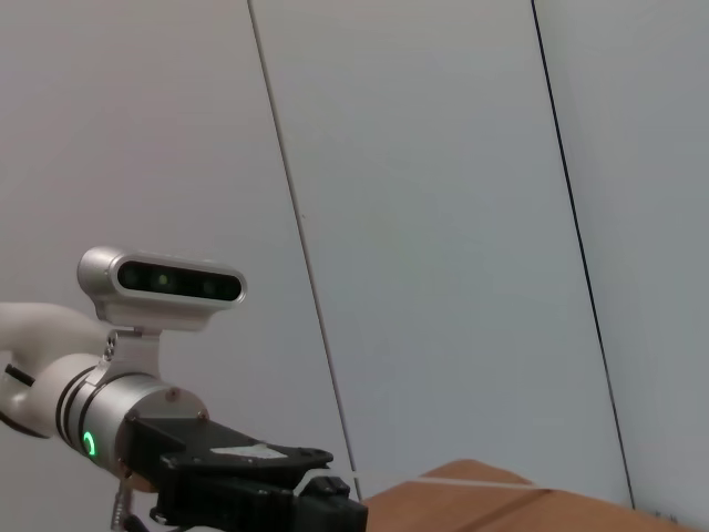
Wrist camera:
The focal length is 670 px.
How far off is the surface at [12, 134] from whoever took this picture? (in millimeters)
about 630 millimetres
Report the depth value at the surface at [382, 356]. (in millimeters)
about 803 millimetres
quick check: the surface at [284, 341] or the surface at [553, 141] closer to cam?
the surface at [284, 341]
